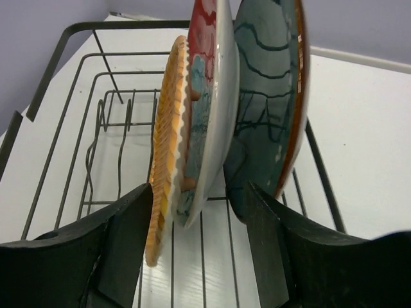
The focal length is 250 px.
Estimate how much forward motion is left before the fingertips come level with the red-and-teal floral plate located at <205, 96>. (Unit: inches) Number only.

1.1

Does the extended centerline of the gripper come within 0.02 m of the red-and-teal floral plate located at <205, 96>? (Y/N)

N.

